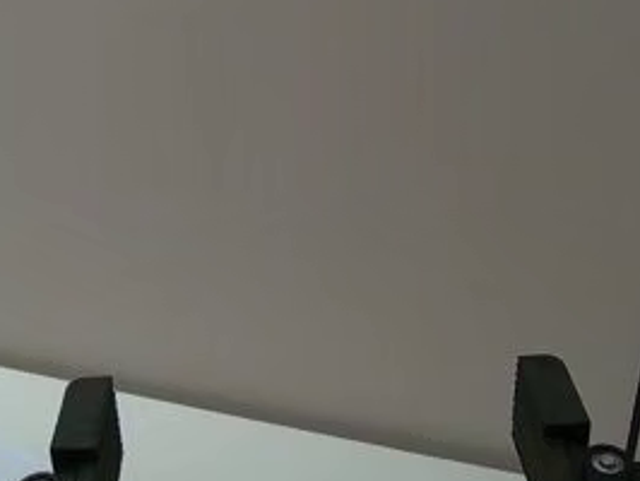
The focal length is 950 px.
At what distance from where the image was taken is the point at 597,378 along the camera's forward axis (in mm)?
467

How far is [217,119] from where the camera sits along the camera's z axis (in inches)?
18.24

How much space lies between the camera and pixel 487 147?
1.431 ft

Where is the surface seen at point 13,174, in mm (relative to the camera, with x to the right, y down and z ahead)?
(-165, -36, 503)

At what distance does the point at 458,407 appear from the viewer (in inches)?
19.34

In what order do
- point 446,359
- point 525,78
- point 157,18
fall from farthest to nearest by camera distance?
point 446,359
point 157,18
point 525,78

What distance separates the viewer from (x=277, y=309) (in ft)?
1.622

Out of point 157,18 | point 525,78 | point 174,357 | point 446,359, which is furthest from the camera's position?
point 174,357

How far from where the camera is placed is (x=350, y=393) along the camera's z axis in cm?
50.3

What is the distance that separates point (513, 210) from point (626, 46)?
0.296 feet

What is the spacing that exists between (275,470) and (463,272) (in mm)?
133

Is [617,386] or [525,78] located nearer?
[525,78]

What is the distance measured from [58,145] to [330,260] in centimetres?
15.4

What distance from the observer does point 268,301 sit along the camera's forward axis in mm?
494

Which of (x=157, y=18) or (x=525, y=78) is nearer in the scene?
(x=525, y=78)

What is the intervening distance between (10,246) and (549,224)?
0.287 m

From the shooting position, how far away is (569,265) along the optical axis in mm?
448

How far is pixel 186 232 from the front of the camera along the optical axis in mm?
490

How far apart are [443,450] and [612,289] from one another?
4.94 inches

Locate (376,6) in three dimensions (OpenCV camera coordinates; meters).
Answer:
(0.026, -0.107, 0.424)

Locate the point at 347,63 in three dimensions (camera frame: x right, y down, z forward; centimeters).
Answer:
(1.3, -8.3, 43.7)

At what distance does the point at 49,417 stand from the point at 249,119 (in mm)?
191

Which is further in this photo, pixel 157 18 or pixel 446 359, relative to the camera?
pixel 446 359
